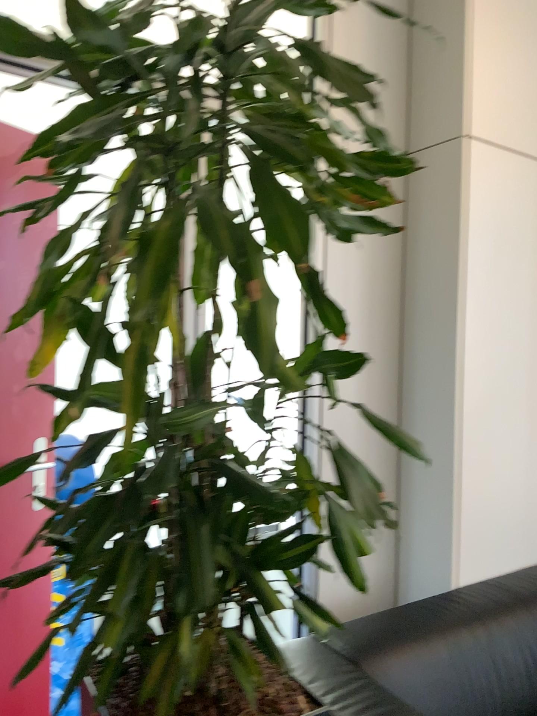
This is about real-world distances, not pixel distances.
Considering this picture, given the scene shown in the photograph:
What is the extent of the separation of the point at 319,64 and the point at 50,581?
5.78ft

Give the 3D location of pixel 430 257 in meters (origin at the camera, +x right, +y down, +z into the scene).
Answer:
(0.56, -0.34, 2.07)

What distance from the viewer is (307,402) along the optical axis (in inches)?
74.3

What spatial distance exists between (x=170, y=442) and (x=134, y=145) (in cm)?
54

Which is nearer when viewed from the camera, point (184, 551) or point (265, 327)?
point (265, 327)

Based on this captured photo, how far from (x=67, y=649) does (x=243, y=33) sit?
199 centimetres

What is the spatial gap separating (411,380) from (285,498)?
1.07 m

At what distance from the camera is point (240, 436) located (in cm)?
130

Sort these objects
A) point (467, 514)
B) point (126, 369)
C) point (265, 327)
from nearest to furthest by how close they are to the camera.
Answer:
point (265, 327) < point (126, 369) < point (467, 514)

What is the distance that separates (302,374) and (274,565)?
35 centimetres

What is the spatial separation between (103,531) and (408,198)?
165 centimetres

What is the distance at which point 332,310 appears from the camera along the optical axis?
1312 mm

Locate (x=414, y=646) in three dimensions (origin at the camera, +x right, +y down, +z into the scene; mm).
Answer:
(390, 783, 1609)

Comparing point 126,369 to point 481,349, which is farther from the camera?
point 481,349

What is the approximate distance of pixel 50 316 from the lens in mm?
1157

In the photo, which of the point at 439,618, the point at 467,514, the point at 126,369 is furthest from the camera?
the point at 467,514

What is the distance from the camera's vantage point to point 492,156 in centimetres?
206

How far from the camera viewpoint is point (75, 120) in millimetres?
997

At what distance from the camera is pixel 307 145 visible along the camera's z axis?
100cm

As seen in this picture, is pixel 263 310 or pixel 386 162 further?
pixel 386 162

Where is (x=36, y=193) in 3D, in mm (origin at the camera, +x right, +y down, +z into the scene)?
(-782, -546, 1997)

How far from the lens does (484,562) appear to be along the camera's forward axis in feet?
6.90

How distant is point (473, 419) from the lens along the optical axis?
203 cm
